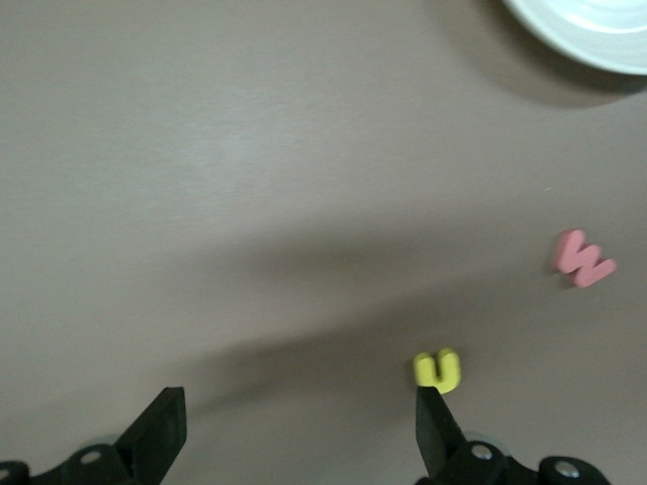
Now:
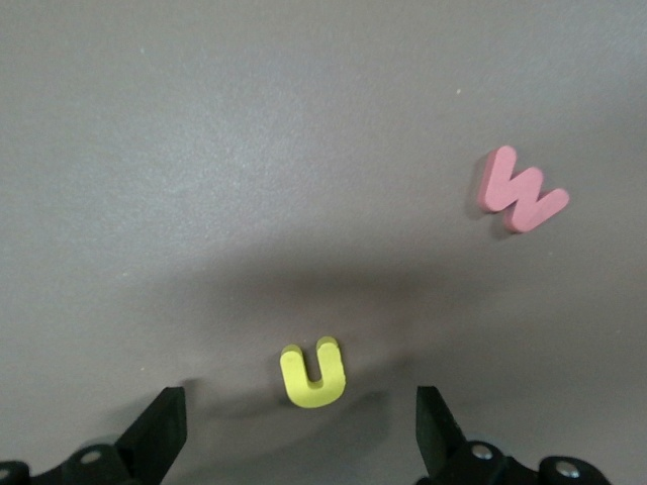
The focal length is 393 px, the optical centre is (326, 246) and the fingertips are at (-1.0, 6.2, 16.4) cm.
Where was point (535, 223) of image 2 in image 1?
[590, 282]
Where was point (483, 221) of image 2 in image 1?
[554, 277]
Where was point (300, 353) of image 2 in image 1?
[431, 359]
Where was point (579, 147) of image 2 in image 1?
[627, 231]
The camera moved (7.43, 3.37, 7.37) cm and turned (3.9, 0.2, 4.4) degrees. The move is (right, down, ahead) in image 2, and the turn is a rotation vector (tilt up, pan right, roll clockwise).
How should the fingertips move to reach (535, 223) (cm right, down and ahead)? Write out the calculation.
In image 1: (590, 282)
Lens distortion: small
Without the rotation = (590, 282) rotated by (-3.9, -0.2, -4.4) degrees = (593, 289)
Parallax in y = 289 − 223 = 66 px
Pixels from centre = 289 − 246 = 43 px
Depth = (focal length × move down − pixels from centre × move ahead) / parallax = (393 × 3.37 − 43 × 7.37) / 66 = (1324.41 − 316.91) / 66 = 1007.5 / 66 = 15.3 cm
Right of the camera = (x − centre x) × depth / focal length = (535 − 326) × 15.3 / 393 = 8.1 cm
Down from the camera = (y − centre y) × depth / focal length = (223 − 246) × 15.3 / 393 = -0.9 cm
From the fingertips = (right, down, depth) − fingertips = (8.1, -0.9, 15.3) − (-1.0, 6.2, 16.4) = (9.1, -7.1, -1.1) cm
Would closing now pinch that exact spot? no
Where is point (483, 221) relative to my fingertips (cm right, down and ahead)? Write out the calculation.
In image 1: (554, 277)
Lens distortion: small
Without the rotation = (554, 277) rotated by (-3.9, -0.2, -4.4) degrees = (556, 286)
Parallax in x = 556 − 483 = 73 px
Pixels from centre = 556 − 326 = 230 px
Depth = (focal length × move right − pixels from centre × move ahead) / parallax = (393 × 7.43 − 230 × 7.37) / 73 = (2919.99 − 1695.1) / 73 = 1224.89 / 73 = 16.8 cm
Right of the camera = (x − centre x) × depth / focal length = (483 − 326) × 16.8 / 393 = 6.7 cm
Down from the camera = (y − centre y) × depth / focal length = (221 − 246) × 16.8 / 393 = -1.1 cm
From the fingertips = (right, down, depth) − fingertips = (6.7, -1.1, 16.8) − (-1.0, 6.2, 16.4) = (7.7, -7.3, 0.4) cm
Would closing now pinch that exact spot? no
